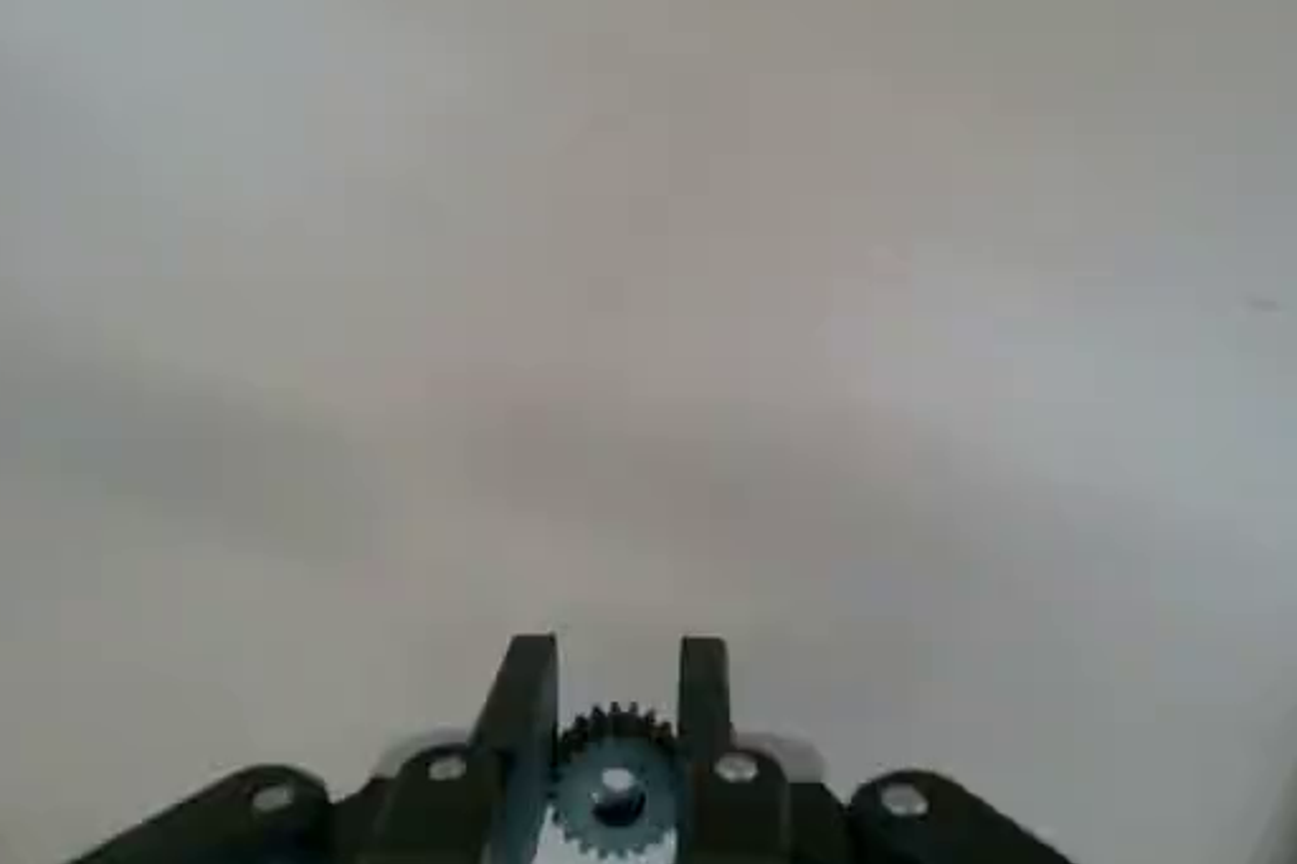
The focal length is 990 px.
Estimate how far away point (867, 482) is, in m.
0.289
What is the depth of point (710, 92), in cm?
26.9
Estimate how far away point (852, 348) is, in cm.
28.3
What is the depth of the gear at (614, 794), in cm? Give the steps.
Real span ≈ 2.2 cm
Endpoints: (614, 705), (614, 857)
Span in pixels = 857 − 705 = 152 px
Depth = focal length × real span / span in pixels = 990 × 2.2 / 152 = 14.3 cm
